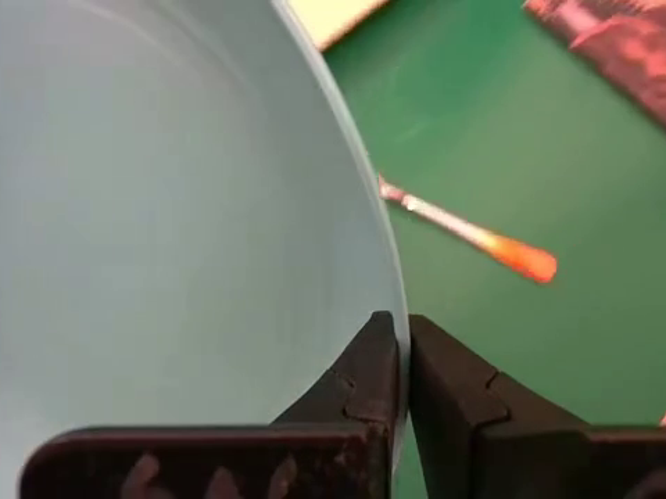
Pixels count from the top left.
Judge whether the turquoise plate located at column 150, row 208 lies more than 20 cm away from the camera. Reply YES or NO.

NO

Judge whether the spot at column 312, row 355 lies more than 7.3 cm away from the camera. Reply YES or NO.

YES

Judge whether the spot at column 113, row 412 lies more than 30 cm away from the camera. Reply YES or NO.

NO

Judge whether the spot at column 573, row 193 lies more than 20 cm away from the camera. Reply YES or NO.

YES

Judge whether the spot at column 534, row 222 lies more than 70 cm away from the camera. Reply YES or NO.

NO

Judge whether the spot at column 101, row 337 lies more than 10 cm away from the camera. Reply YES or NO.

YES

